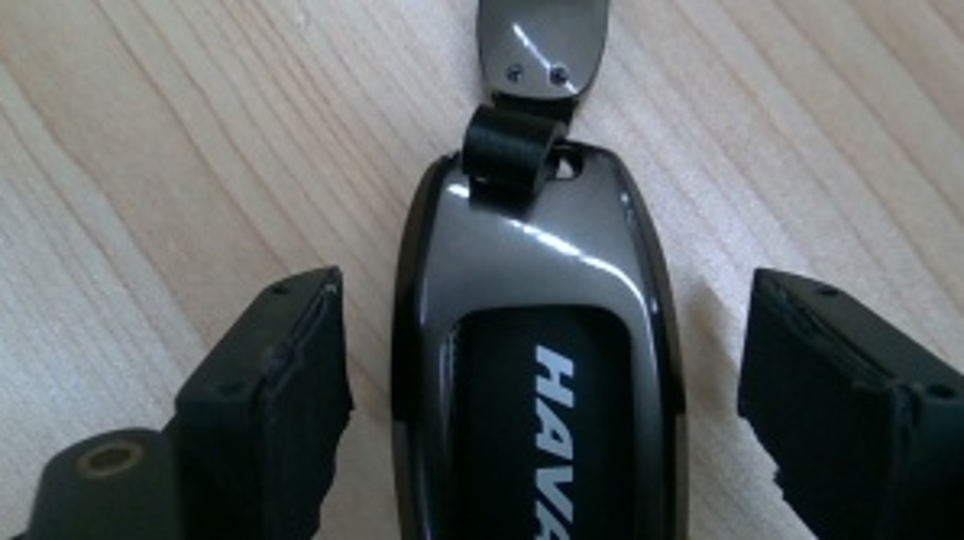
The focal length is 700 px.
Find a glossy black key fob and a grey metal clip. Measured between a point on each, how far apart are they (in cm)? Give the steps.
Glossy black key fob: pixel (538, 399), depth: about 10.1 cm
Grey metal clip: pixel (545, 11), depth: about 10.9 cm
Difference across the image: about 5.9 cm
Depth difference = 10.9 - 10.1 = 0.8 cm
Total distance = sqrt(difference across the image^2 + depth difference^2) = sqrt(5.9^2 + 0.8^2) = 6.0 cm
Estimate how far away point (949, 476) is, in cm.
6.5
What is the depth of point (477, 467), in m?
0.101
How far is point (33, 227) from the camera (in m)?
0.117
